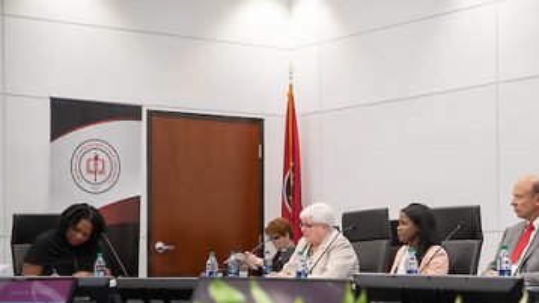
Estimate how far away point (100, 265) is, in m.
6.91
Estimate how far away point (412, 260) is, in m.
5.87
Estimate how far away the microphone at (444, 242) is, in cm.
623.4
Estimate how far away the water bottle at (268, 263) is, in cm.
773.8
